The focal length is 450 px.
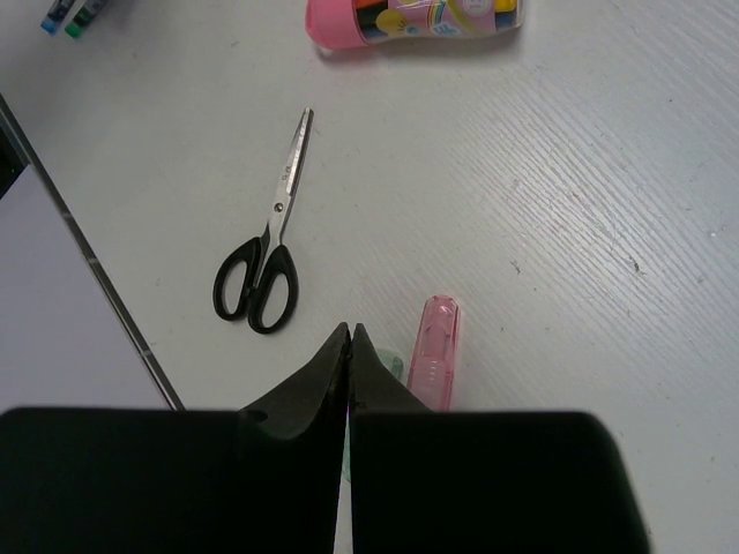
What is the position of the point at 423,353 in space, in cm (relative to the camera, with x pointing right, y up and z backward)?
(3.2, -4.1, -26.8)

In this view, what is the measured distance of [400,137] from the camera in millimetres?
291

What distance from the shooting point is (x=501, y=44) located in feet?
0.891

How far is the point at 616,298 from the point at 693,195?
66 mm

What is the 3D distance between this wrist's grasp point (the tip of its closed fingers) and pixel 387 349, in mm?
140

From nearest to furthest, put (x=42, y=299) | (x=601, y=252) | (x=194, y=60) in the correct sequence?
(x=601, y=252)
(x=194, y=60)
(x=42, y=299)

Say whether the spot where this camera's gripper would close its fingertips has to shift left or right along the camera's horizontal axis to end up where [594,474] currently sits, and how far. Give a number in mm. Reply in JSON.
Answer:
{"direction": "right", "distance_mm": 22}

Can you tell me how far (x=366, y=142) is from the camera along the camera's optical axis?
29.8 centimetres

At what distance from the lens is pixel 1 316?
410 millimetres

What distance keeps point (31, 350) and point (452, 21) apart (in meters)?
0.426

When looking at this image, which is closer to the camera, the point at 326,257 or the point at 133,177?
the point at 326,257

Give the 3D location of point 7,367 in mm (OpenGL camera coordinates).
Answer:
(-327, -75, -403)

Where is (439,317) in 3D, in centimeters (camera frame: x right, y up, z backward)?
(4.1, -2.0, -26.7)

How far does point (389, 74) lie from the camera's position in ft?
0.969

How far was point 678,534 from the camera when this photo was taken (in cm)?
22.9

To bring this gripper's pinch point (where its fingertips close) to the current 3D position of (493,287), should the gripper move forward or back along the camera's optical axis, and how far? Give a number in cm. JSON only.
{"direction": "forward", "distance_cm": 11.7}

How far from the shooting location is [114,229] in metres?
0.370

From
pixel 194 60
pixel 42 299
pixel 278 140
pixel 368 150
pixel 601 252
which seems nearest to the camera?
pixel 601 252

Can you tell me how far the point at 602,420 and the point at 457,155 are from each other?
0.173 m

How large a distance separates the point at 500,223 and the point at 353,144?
110 millimetres

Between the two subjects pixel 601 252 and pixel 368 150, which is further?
pixel 368 150

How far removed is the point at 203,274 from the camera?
337mm

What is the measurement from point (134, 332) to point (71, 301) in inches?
2.96

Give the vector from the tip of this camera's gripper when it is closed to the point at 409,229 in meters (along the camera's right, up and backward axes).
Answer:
(0.031, 0.051, -0.136)

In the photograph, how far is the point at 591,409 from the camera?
0.805 feet

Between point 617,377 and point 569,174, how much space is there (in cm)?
11.5

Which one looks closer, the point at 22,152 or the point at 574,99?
the point at 574,99
